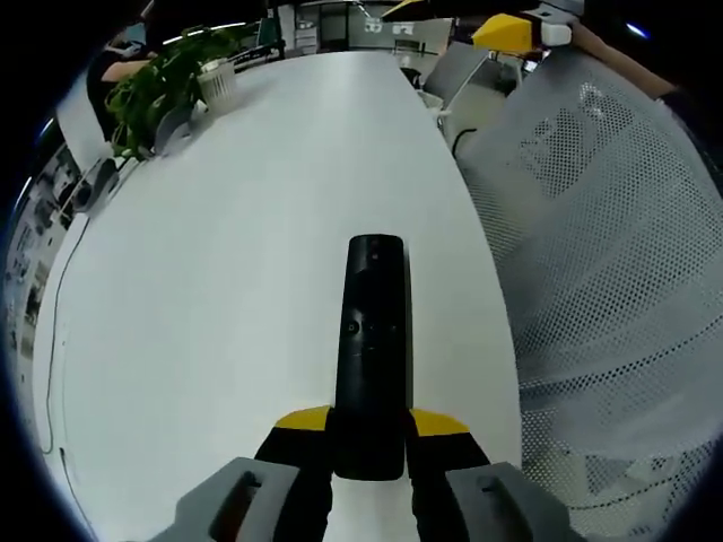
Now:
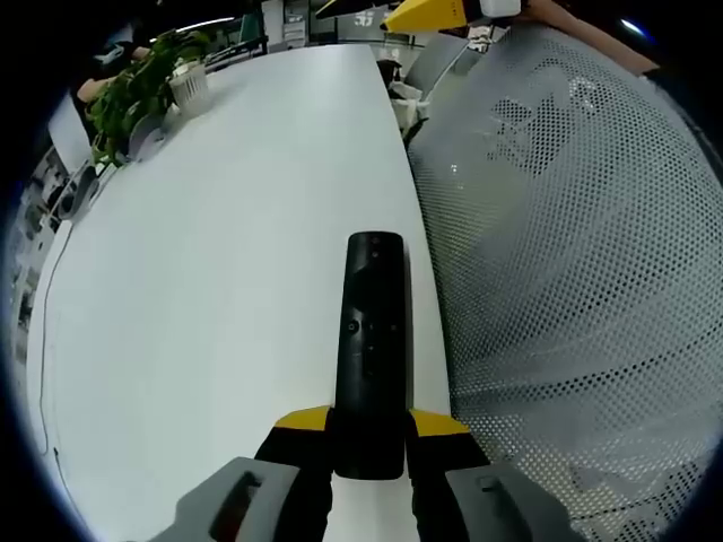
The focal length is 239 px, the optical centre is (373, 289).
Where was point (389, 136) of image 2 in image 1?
[435, 144]
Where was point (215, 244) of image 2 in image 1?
[273, 239]
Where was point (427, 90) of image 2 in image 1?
[448, 99]
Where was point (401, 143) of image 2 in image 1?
[445, 152]
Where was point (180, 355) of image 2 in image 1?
[235, 355]
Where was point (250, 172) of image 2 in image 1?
[302, 169]
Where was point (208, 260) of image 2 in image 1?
[266, 255]
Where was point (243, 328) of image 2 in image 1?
[316, 325]
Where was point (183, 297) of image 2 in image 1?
[237, 293]
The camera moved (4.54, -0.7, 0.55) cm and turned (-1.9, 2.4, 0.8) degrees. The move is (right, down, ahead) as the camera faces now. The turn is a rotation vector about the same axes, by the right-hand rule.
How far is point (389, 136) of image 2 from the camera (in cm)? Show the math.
In image 1: (435, 144)
Lens distortion: too large to triangulate
Depth ≈ 24.2 cm
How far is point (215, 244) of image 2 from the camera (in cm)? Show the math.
In image 1: (273, 239)
Lens distortion: too large to triangulate
Depth ≈ 16.8 cm
